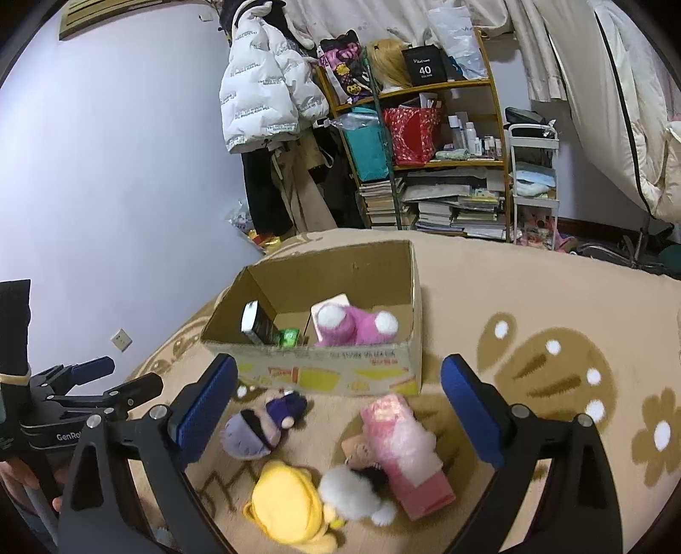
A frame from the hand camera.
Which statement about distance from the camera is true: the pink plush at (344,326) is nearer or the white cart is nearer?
The pink plush is nearer
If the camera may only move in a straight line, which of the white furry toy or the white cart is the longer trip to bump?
The white cart
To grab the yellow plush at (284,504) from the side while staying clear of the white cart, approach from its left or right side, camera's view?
Left
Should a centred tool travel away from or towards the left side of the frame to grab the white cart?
Away from
